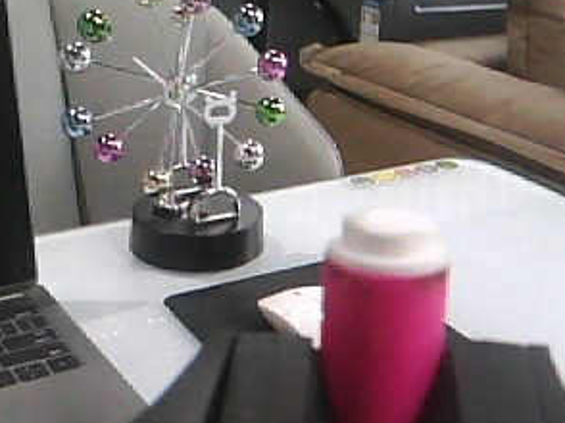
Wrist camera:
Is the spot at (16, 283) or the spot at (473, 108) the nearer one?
The spot at (16, 283)
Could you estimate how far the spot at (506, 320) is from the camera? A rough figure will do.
687 millimeters
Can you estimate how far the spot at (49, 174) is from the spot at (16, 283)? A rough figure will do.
270 millimeters
